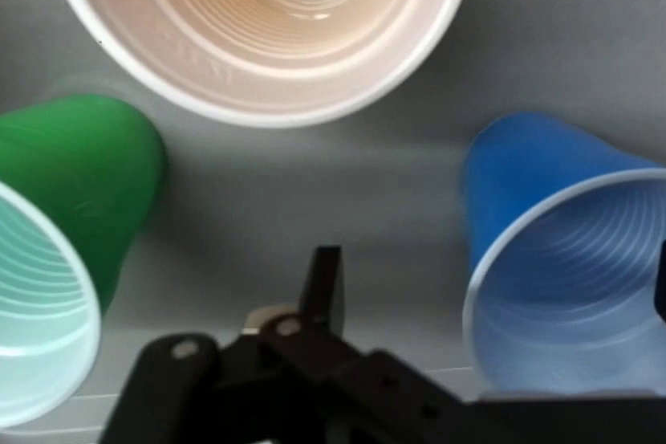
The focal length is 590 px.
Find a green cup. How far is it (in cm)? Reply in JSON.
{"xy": [12, 197], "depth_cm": 14.8}
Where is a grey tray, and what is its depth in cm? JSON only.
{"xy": [604, 33], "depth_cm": 25.6}
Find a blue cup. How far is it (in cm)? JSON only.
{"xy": [533, 336], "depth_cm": 22.1}
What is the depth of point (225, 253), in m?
0.293
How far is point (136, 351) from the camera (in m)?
0.317
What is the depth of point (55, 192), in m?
0.163
